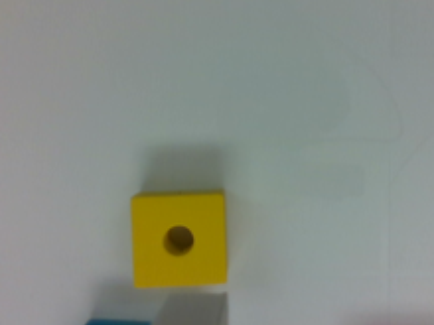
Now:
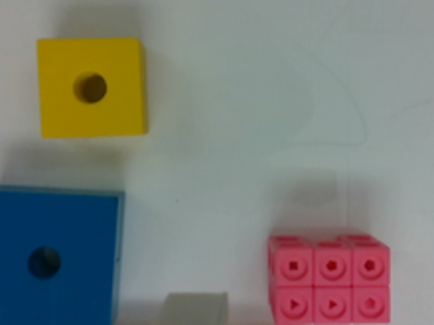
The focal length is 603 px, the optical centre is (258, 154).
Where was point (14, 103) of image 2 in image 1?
[105, 243]
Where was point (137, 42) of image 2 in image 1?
[221, 198]
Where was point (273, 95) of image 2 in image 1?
[345, 233]
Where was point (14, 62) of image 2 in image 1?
[106, 205]
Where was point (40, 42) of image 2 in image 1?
[133, 200]
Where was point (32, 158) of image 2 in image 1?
[121, 294]
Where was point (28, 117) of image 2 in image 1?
[118, 256]
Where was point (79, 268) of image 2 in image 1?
out of view
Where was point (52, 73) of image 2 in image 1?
[144, 228]
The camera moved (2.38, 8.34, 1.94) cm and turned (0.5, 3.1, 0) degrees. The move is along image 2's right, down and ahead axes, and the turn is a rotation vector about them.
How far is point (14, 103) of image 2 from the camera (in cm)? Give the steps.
Same point in image 1: (105, 243)
Lens distortion: small
Without the rotation = (105, 243) rotated by (-0.5, -3.1, 0) degrees = (70, 250)
Disparity in y = 250 - 103 = 147 px
Pixels from centre = 250 - 154 = 96 px
Depth = (focal length * move down - pixels from centre * move ahead) / disparity = (603 * 8.34 - 96 * 1.94) / 147 = (5029.02 - 186.24) / 147 = 4842.78 / 147 = 32.9 cm
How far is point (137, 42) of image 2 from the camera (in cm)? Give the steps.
Same point in image 1: (221, 198)
Lens distortion: small
Without the rotation = (221, 198) rotated by (-0.5, -3.1, 0) degrees = (188, 204)
Disparity in y = 204 - 42 = 162 px
Pixels from centre = 204 - 154 = 50 px
Depth = (focal length * move down - pixels from centre * move ahead) / disparity = (603 * 8.34 - 50 * 1.94) / 162 = (5029.02 - 97) / 162 = 4932.02 / 162 = 30.4 cm
